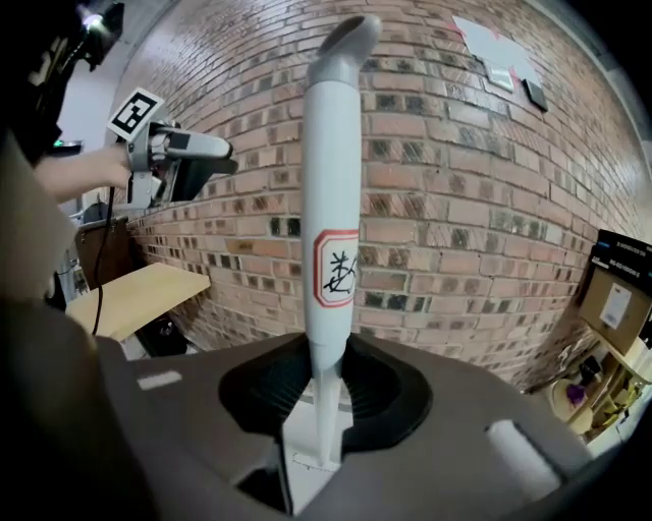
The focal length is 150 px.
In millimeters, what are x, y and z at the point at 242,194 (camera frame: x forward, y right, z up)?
(382, -239, 177)

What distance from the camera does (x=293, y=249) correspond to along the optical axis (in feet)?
1.298

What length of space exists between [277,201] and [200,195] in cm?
33.0

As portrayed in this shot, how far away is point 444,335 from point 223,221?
763mm

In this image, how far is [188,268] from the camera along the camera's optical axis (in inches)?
21.93

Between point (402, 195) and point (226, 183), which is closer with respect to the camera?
point (402, 195)

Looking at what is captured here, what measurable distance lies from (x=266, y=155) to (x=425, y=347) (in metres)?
0.711

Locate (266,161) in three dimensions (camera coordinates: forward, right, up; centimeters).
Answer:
(33.8, -15.7, 24.6)

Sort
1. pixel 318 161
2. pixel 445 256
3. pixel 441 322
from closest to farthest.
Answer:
pixel 318 161 < pixel 445 256 < pixel 441 322

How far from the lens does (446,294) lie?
0.333m

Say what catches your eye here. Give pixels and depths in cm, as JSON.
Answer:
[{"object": "broom", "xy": [332, 204], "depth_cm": 6.1}]

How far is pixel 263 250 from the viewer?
420 mm

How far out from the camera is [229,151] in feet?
0.459

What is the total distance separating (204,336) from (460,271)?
1.261 meters

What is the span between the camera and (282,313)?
479mm

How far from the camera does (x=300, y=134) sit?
0.986 ft

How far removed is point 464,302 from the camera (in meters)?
0.326

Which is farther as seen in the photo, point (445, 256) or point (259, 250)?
point (259, 250)
